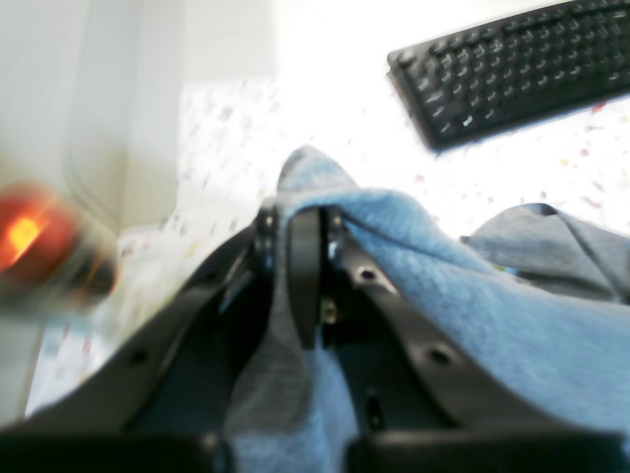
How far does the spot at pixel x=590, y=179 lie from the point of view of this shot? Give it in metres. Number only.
0.357
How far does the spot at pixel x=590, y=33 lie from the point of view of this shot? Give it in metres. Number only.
0.412
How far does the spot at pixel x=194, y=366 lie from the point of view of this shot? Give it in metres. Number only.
0.069
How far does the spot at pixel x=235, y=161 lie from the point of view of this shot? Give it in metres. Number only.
0.394
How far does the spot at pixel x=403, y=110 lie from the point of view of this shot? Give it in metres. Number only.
0.402
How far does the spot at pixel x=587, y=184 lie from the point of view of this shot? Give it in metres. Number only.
0.354
